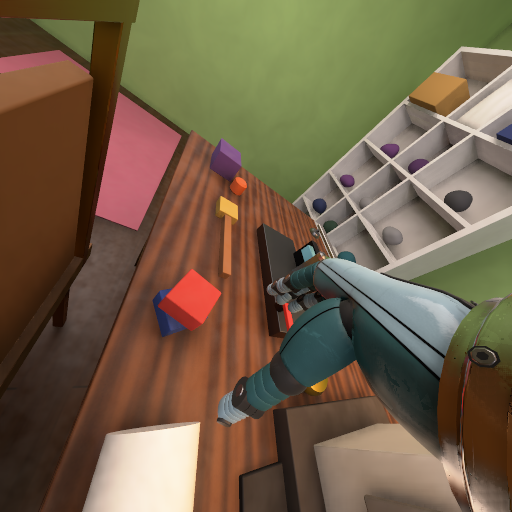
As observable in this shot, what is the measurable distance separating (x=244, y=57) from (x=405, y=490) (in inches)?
103.02

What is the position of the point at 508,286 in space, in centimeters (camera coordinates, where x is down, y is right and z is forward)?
(20.0, 165.2, 119.7)

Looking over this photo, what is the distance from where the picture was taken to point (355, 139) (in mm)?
2364

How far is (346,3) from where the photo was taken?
1533 millimetres

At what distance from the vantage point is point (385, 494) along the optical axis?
0.18 metres

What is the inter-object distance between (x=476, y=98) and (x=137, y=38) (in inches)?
104.28

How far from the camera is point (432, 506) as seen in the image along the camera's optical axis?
15.6 centimetres

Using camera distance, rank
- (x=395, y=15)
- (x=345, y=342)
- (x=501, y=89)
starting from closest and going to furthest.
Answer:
(x=345, y=342)
(x=501, y=89)
(x=395, y=15)

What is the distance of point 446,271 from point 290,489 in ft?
6.34

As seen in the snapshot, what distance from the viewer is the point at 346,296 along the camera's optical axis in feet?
0.25

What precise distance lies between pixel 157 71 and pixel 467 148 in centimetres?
261.5

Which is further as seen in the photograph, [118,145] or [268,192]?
[118,145]

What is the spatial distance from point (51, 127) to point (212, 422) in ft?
1.07

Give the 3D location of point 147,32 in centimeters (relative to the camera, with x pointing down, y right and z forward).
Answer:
(-191.4, -92.9, 156.7)

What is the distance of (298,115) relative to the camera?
211.4 centimetres

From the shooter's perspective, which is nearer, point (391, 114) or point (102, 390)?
point (102, 390)

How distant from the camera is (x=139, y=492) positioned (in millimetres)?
111

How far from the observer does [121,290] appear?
2.862 feet

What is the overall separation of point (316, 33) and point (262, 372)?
2.64 meters

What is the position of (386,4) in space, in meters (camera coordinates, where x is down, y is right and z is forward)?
(-2.135, 1.108, 1.553)

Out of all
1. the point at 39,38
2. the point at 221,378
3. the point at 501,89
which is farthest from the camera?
the point at 39,38

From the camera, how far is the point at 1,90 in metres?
0.11

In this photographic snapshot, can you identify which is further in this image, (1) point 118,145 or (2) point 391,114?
(2) point 391,114
